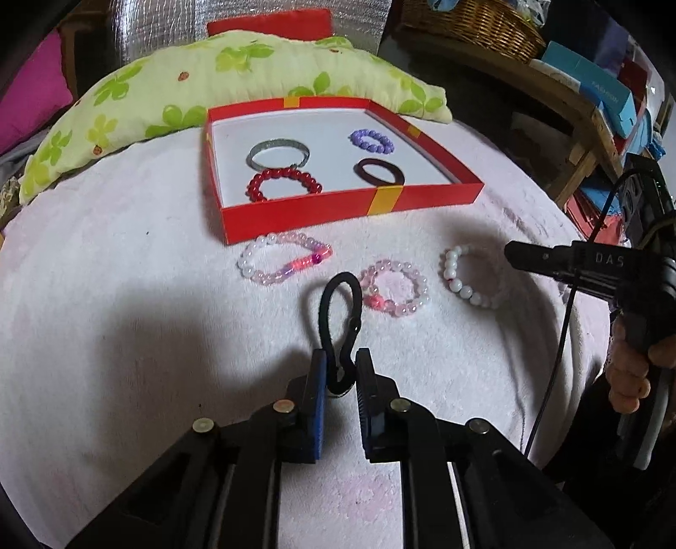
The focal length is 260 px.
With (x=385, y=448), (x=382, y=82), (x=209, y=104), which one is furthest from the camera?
(x=382, y=82)

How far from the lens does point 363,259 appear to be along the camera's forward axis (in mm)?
181

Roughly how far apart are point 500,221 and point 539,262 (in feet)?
0.439

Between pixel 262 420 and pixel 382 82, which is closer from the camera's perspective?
pixel 262 420

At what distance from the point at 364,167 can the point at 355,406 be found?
22.0cm

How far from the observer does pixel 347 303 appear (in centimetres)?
16.0

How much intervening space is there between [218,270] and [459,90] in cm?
118.4

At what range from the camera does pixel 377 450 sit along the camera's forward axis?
0.218 feet

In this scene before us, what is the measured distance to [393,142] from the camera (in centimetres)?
30.5

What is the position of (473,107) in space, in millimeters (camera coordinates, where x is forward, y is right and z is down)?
(731, 540, -722)

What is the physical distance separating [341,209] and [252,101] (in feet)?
0.869

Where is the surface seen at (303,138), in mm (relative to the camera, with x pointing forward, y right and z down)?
(268, -41, -180)

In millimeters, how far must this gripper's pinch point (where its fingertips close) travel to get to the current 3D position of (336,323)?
26

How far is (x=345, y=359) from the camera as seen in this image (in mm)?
135

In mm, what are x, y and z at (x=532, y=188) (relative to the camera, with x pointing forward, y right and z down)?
(377, 387, -202)

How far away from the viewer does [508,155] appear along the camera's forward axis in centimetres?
67.1

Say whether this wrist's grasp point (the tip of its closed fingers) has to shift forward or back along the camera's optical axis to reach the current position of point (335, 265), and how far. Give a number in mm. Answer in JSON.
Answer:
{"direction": "forward", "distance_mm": 44}

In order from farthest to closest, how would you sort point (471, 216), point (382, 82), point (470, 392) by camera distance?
point (382, 82), point (471, 216), point (470, 392)

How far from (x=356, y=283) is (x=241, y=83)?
0.361 meters

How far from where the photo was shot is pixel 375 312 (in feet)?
0.524

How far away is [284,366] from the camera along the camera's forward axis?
0.439 ft

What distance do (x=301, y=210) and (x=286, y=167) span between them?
2.83 inches

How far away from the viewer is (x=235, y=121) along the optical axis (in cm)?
28.7

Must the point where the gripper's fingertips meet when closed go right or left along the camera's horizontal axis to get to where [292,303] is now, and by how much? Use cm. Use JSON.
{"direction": "left", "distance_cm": 2.7}

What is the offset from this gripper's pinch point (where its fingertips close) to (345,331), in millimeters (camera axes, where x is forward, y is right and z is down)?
(19, 5, -11)

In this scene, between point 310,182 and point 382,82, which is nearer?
point 310,182

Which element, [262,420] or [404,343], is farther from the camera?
[404,343]
